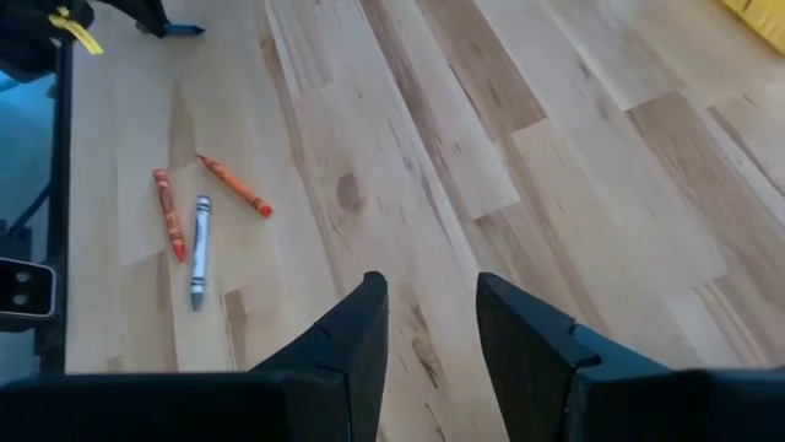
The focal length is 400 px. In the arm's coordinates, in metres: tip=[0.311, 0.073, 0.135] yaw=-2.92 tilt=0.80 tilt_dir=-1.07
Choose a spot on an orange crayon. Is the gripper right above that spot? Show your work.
Orange crayon: at (216, 167)
Spot straight below the gripper: (483, 343)
Offset right in the picture ≈ -0.205 m
Offset up in the picture ≈ 0.142 m
Picture right, in the arm's axes = (cos(yaw), sin(yaw)) = (cos(-2.92), sin(-2.92)) = (-0.976, -0.220)
Picture up, in the arm's axes = (-sin(yaw), cos(yaw)) = (0.220, -0.976)
Move = offset right · picture right + offset up · picture up = -0.205 · (-0.976, -0.220) + 0.142 · (0.220, -0.976) = (0.231, -0.093) m
Goal = tip + move = (0.311, 0.073) + (0.231, -0.093) = (0.542, -0.020) m
Length of the move = √(0.231² + (-0.093)²) = 0.249 m
Lined up (within 0.02 m)? 0.249 ≥ 0.02, so no
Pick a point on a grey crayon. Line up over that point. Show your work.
Grey crayon: at (202, 201)
Spot straight below the gripper: (483, 343)
Offset right in the picture ≈ -0.212 m
Offset up in the picture ≈ 0.112 m
Picture right, in the arm's axes = (cos(yaw), sin(yaw)) = (cos(-2.92), sin(-2.92)) = (-0.976, -0.220)
Picture up, in the arm's axes = (-sin(yaw), cos(yaw)) = (0.220, -0.976)
Move = offset right · picture right + offset up · picture up = -0.212 · (-0.976, -0.220) + 0.112 · (0.220, -0.976) = (0.232, -0.063) m
Goal = tip + move = (0.311, 0.073) + (0.232, -0.063) = (0.543, 0.010) m
Length of the move = √(0.232² + (-0.063)²) = 0.240 m
Lined up before the move (within 0.02 m)? 0.240 ≥ 0.02, so no
